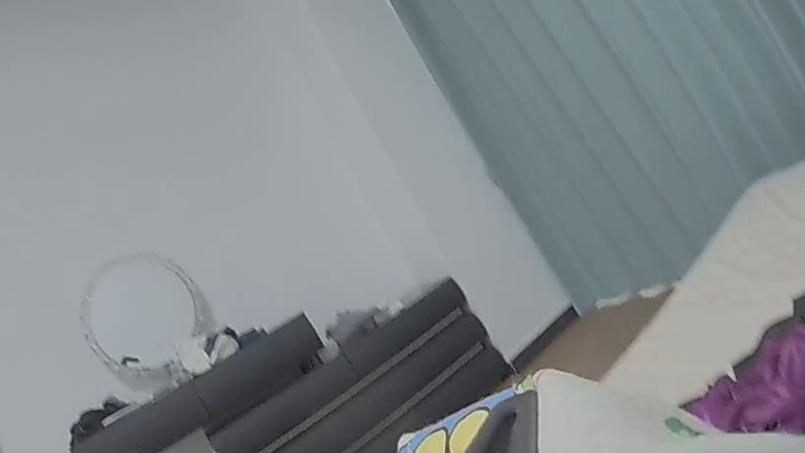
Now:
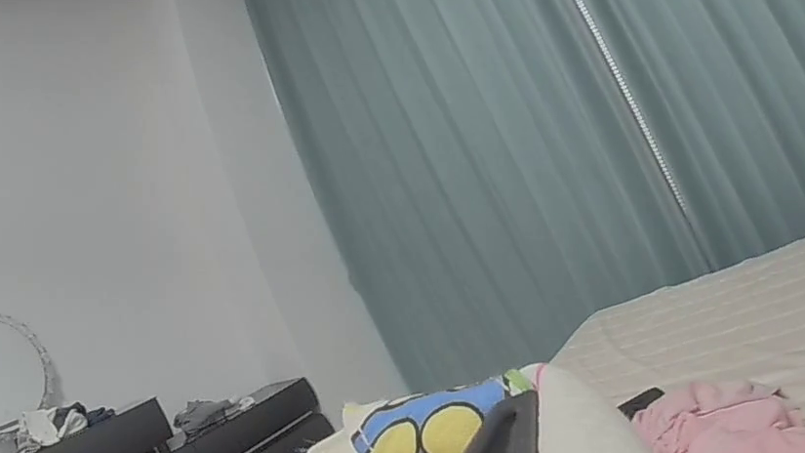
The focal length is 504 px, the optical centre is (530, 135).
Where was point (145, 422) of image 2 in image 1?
[293, 339]
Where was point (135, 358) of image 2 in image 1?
[282, 275]
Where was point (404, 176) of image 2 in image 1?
[530, 56]
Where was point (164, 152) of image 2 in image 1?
[283, 73]
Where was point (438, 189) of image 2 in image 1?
[569, 66]
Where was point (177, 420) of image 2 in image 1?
[327, 331]
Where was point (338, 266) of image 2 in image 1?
[472, 160]
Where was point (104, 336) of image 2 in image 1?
[247, 259]
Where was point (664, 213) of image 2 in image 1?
out of view
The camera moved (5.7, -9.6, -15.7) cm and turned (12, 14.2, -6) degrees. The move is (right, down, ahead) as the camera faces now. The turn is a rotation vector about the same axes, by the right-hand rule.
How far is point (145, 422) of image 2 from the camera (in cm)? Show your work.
Same point in image 1: (293, 339)
Lens distortion: too large to triangulate
Depth ≈ 139.9 cm
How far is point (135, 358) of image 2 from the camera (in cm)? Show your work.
Same point in image 1: (282, 275)
Lens distortion: too large to triangulate
Depth ≈ 171.7 cm
